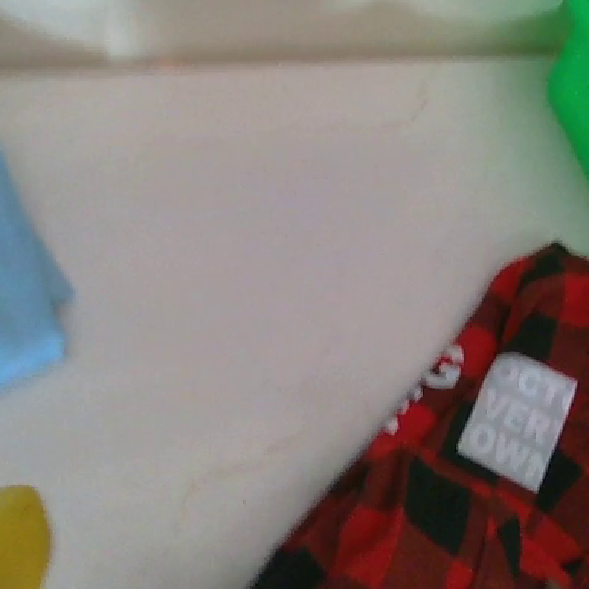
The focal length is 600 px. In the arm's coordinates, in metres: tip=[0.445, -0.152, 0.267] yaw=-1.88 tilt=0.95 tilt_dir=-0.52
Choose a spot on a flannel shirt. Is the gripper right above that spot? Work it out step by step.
Flannel shirt: pixel (424, 556)
Going straight down, the gripper lands at: (205, 570)
Offset right in the image: about 0.097 m
Offset up in the image: about 0.006 m
Image right, in the arm's axes = (cos(yaw), sin(yaw)) = (cos(-1.88), sin(-1.88)) = (-0.304, -0.953)
Image up, in the arm's axes = (-sin(yaw), cos(yaw)) = (0.953, -0.304)
Move = offset right * image right + offset up * image up = 0.097 * (-0.304, -0.953) + 0.006 * (0.953, -0.304) = (-0.024, -0.094) m
Goal = tip + move = (0.445, -0.152) + (-0.024, -0.094) = (0.421, -0.246) m
Length of the move = sqrt((-0.024)^2 + (-0.094)^2) = 0.097 m
Lined up (within 0.02 m)? 0.097 >= 0.02, so no
